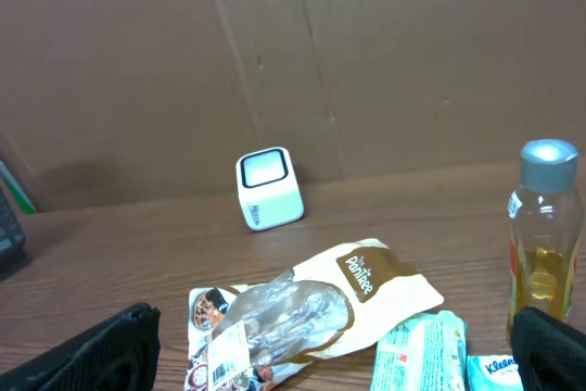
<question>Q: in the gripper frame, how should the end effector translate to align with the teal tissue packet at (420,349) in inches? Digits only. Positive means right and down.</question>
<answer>(2.2, 5.7)</answer>
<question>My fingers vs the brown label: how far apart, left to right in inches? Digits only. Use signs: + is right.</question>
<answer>1.0</answer>
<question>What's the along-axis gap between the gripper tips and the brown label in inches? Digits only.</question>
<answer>8.5</answer>
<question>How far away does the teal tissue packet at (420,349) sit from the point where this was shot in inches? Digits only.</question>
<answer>10.4</answer>
